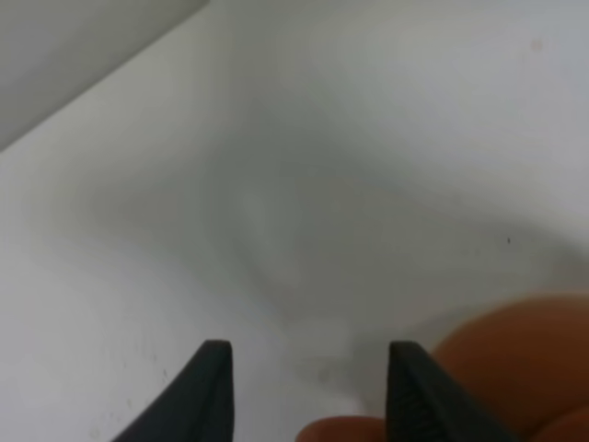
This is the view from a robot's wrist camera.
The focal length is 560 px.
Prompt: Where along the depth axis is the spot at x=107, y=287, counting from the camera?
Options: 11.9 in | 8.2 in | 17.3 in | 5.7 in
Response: 8.2 in

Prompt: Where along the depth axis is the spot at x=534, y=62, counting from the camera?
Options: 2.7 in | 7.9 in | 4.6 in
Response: 7.9 in

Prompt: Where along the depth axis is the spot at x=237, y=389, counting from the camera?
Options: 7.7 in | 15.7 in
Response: 7.7 in

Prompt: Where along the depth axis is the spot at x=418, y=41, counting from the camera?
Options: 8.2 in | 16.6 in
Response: 8.2 in

